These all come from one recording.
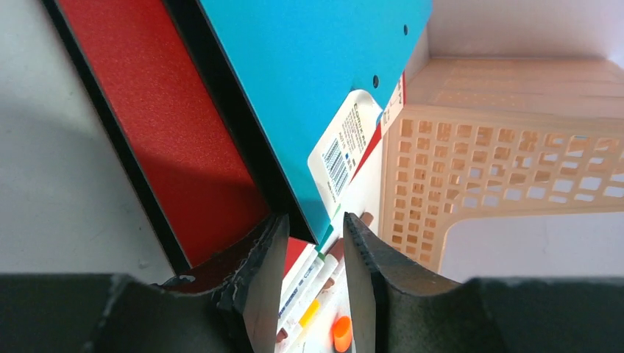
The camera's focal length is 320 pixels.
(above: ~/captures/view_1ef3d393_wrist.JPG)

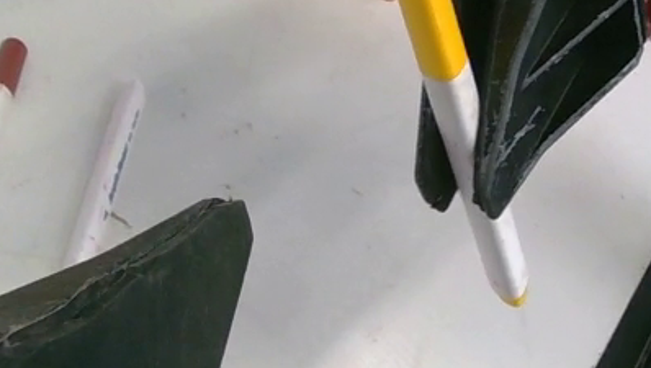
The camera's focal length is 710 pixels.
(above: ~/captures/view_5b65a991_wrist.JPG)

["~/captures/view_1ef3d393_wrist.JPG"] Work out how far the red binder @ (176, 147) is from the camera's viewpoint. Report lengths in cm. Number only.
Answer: 10.0
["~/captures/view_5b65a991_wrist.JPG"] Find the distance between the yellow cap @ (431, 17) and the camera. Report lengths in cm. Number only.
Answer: 16.9
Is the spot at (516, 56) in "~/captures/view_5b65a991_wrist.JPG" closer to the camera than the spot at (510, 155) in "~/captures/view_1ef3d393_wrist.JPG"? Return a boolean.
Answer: true
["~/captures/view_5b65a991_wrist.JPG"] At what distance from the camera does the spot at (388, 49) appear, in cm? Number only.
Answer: 48.0
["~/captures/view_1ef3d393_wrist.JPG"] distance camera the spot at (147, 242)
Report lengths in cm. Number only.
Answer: 11.3
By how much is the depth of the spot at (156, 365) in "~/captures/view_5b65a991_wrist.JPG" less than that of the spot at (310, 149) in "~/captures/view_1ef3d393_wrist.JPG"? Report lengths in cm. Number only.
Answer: 2.4
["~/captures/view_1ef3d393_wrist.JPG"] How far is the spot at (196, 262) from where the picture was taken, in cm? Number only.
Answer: 11.3
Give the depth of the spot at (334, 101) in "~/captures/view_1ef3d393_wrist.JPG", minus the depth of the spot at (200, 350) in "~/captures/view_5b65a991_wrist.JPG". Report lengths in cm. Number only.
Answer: 2.2
